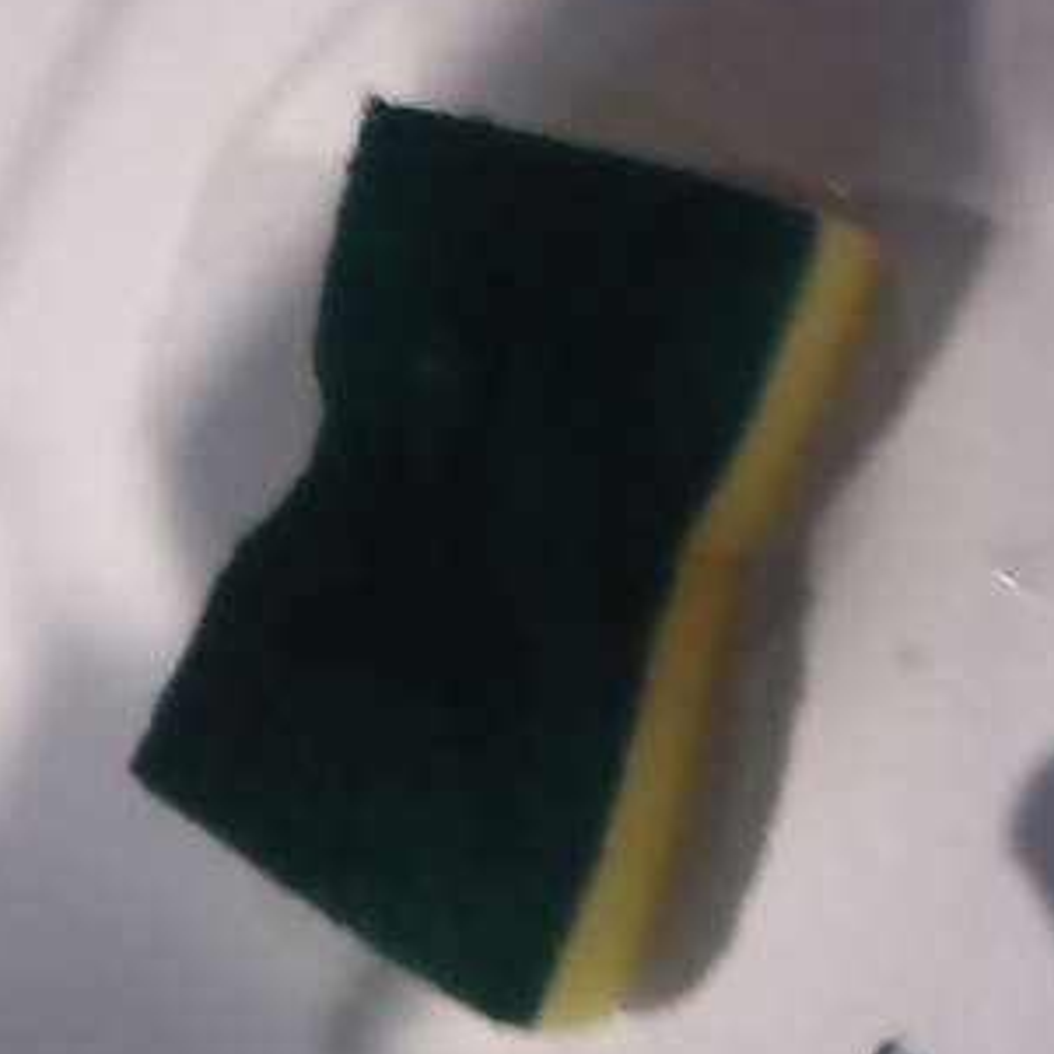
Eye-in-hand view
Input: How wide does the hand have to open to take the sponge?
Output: Roughly 6.3 cm.
